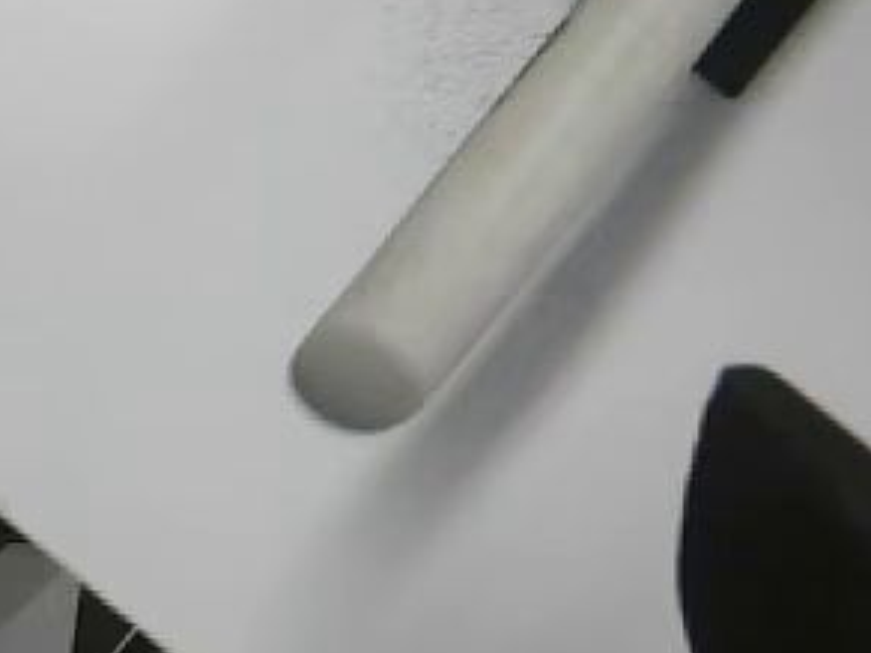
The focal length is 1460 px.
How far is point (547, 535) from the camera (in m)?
0.342
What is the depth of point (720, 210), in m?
0.341
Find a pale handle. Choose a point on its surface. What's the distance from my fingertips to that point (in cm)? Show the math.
Where the fingertips would meet: pixel (320, 500), depth: about 12.1 cm
Pale handle: pixel (556, 141), depth: about 19.4 cm
Forward = object depth - fingertip depth = 19.4 - 12.1 = 7.3 cm
Right of the fingertips: about 3.1 cm
Down from the fingertips: about -3.2 cm
Straight-line distance = sqrt(forward^2 + right^2 + down^2) = sqrt(7.3^2 + 3.1^2 + (-3.2)^2) = 8.6 cm
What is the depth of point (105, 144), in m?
0.342
